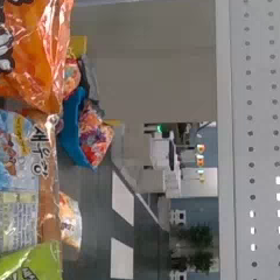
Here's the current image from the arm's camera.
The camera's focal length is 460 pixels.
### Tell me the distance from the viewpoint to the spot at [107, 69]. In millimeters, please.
It's roughly 1989mm from the lens.

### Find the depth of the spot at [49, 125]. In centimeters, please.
Estimated at 48.4cm.

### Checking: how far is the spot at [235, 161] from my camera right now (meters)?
It's roughly 0.445m from the lens.

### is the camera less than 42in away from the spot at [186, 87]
no

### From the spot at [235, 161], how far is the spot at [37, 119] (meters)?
About 0.200m apart.

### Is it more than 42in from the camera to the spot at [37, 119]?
no

